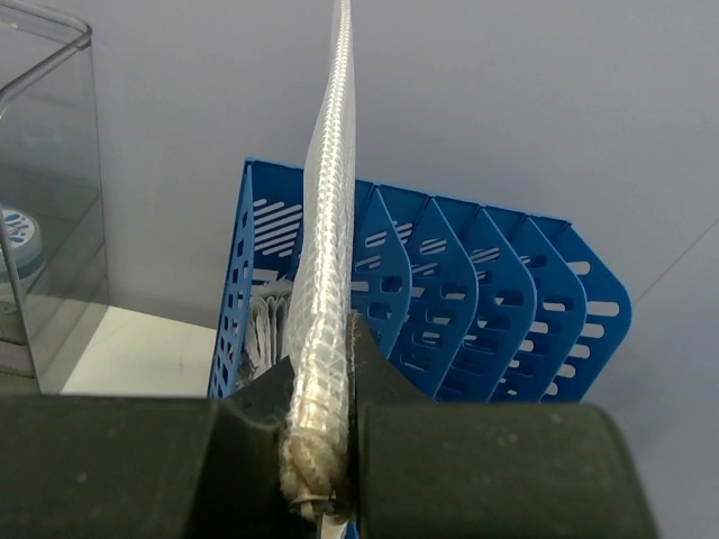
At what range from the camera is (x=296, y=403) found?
0.078 meters

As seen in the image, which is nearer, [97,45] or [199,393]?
[97,45]

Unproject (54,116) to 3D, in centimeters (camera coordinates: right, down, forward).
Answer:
(-24.2, -12.7, 34.4)

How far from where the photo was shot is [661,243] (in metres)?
0.492

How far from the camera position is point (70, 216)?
0.402m

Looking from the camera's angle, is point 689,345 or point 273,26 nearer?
point 273,26

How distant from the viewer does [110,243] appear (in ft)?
1.644

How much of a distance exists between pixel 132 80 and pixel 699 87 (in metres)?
0.508

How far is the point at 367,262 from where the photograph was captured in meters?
0.373

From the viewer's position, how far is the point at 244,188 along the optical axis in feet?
1.079

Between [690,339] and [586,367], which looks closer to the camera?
[586,367]

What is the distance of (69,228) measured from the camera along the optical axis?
40.4cm

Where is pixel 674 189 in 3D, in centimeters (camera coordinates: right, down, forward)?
(32.6, -9.0, 45.0)

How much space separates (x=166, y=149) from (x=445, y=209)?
281 millimetres

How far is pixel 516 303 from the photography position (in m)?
0.361

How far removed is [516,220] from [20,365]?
1.549 ft

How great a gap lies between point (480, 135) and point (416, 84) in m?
0.080
